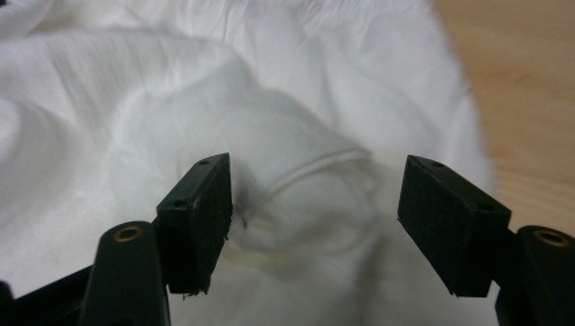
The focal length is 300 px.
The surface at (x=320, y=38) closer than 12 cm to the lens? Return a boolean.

False

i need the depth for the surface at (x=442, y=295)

11.7 cm.

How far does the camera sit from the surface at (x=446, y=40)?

21.4 cm.

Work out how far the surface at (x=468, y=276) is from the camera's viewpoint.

7.3 cm.

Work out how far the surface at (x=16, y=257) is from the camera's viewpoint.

16.3 cm.

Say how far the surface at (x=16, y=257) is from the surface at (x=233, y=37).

20.1 cm.

